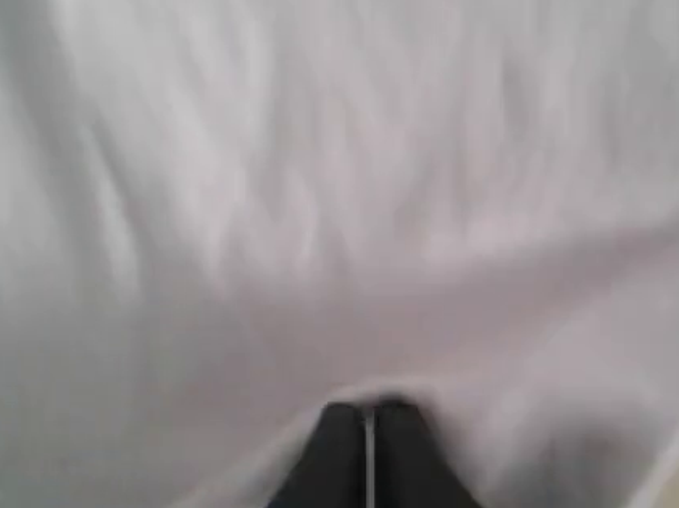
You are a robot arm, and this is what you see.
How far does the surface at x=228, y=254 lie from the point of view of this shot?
14.3 cm.
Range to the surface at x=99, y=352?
15.7 cm.
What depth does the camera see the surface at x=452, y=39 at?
12.3 cm.
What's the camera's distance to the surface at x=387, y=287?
14.0 cm.
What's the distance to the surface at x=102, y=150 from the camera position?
14.0 cm.
